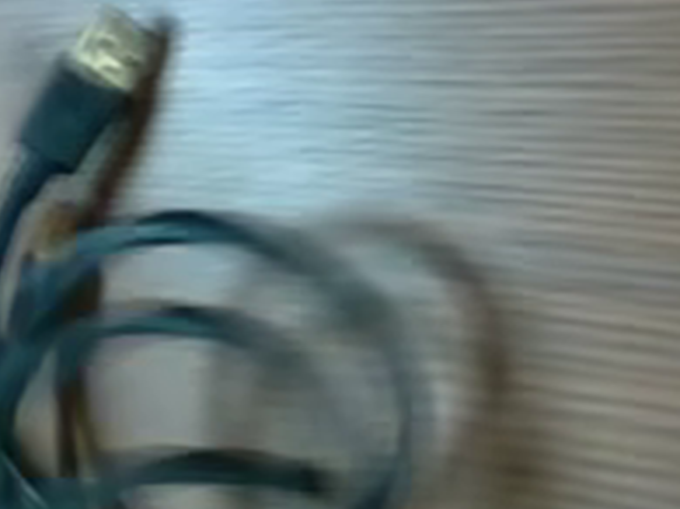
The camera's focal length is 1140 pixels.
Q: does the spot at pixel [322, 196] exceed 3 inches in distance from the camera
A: yes
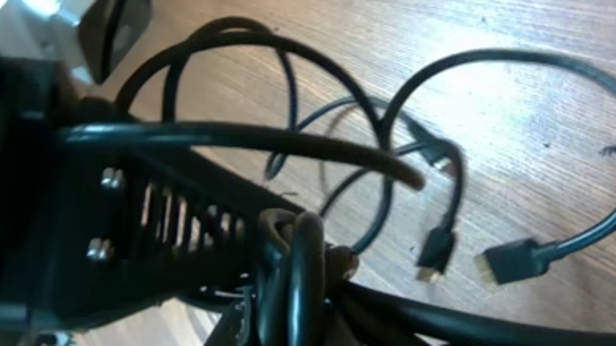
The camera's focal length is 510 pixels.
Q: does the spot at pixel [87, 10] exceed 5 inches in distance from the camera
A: yes
